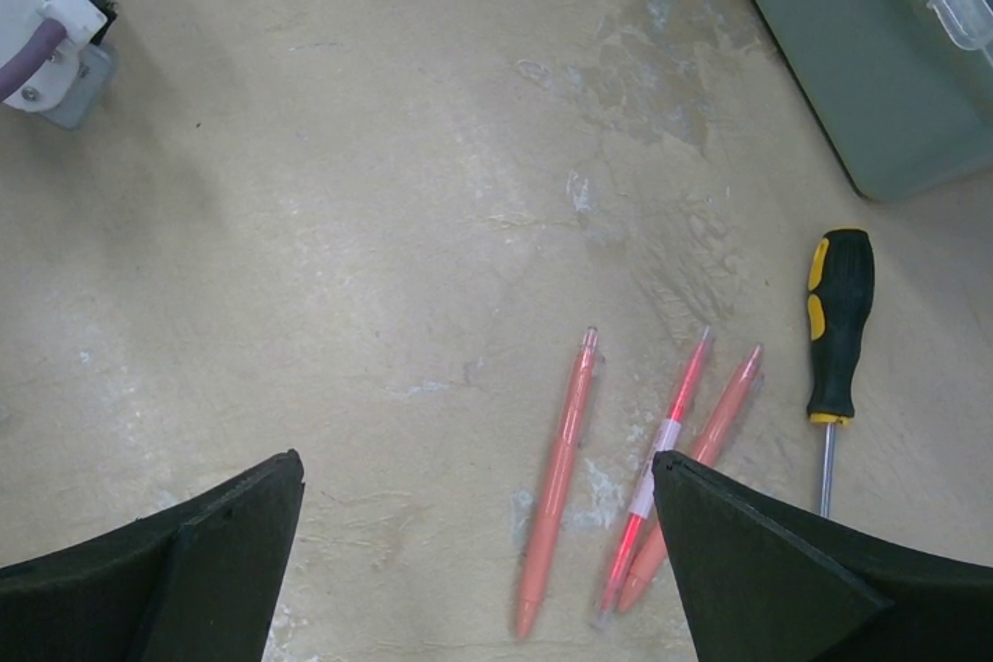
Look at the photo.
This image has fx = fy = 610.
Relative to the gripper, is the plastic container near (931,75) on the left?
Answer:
Nope
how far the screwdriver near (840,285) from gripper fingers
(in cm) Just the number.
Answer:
23.7
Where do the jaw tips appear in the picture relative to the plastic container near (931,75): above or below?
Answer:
Below
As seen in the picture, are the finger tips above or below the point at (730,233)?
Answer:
Below
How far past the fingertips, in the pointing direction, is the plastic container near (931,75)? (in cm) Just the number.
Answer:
17.8
